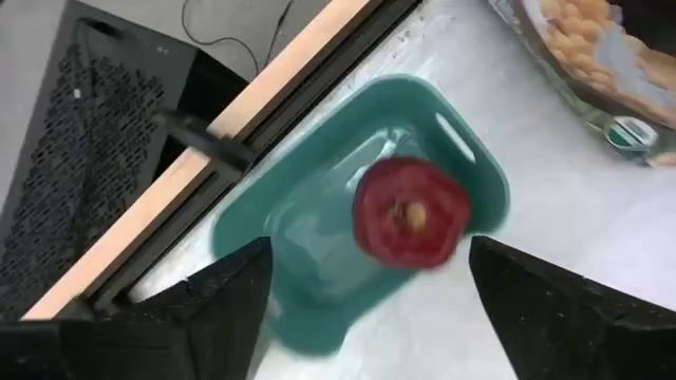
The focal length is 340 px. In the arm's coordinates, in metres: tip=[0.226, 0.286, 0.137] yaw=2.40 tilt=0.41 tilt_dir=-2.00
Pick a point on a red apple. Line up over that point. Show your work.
Red apple: at (412, 202)
Spot straight below the gripper: (378, 238)
Error right in the image ≈ 0.016 m
Error up in the image ≈ 0.018 m
Image right, in the arm's axes = (cos(yaw), sin(yaw)) = (cos(2.40), sin(2.40)) = (-0.737, 0.675)
Image up, in the arm's axes = (-sin(yaw), cos(yaw)) = (-0.675, -0.737)
Move = error right * image right + error up * image up = 0.016 * (-0.737, 0.675) + 0.018 * (-0.675, -0.737) = (-0.024, -0.002) m
Goal = tip + move = (0.226, 0.286) + (-0.024, -0.002) = (0.202, 0.284) m
Length of the move = sqrt((-0.024)^2 + (-0.002)^2) = 0.024 m
Lined up to begin with (within 0.02 m)? 0.024 >= 0.02, so no
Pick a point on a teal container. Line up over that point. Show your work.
Teal container: at (395, 120)
Spot straight below the gripper: (378, 238)
Error right in the image ≈ 0.010 m
Error up in the image ≈ 0.069 m
Image right, in the arm's axes = (cos(yaw), sin(yaw)) = (cos(2.40), sin(2.40)) = (-0.737, 0.675)
Image up, in the arm's axes = (-sin(yaw), cos(yaw)) = (-0.675, -0.737)
Move = error right * image right + error up * image up = 0.010 * (-0.737, 0.675) + 0.069 * (-0.675, -0.737) = (-0.054, -0.044) m
Goal = tip + move = (0.226, 0.286) + (-0.054, -0.044) = (0.172, 0.242) m
Length of the move = sqrt((-0.054)^2 + (-0.044)^2) = 0.070 m
Lined up to begin with (within 0.02 m)? 0.070 >= 0.02, so no
